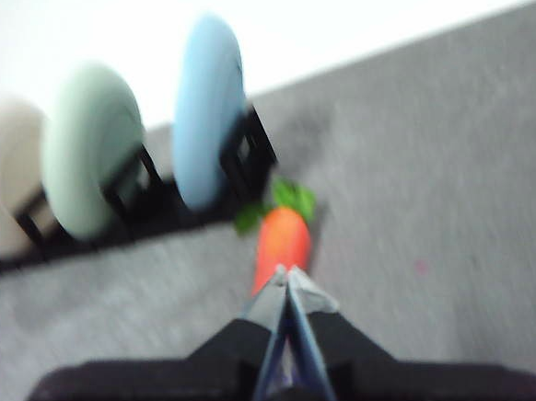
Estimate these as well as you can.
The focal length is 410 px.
> Compute the depth of the carrot @ (284, 238) in camera coordinates. (Unit: cm) Return JSON.
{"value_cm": 34.1}
> Left/right offset of the carrot @ (284, 238) with respect to the end effector (cm)? Return JSON. Count left as positive.
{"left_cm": 0.3}
